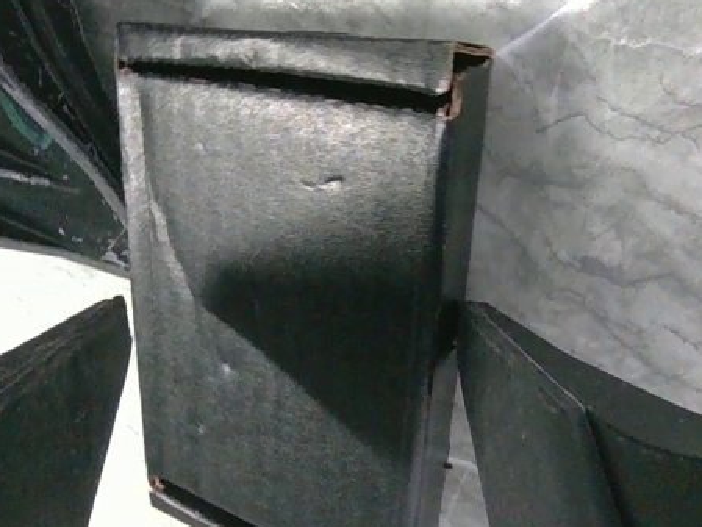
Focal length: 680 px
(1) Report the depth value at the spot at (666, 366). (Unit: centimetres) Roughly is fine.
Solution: 14
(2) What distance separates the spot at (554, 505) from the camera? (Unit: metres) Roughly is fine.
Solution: 0.09
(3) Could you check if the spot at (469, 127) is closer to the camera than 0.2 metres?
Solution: Yes
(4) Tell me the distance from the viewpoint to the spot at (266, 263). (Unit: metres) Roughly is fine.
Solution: 0.14
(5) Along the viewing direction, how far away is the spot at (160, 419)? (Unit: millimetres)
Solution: 180
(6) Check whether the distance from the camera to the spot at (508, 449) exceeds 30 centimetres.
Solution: No
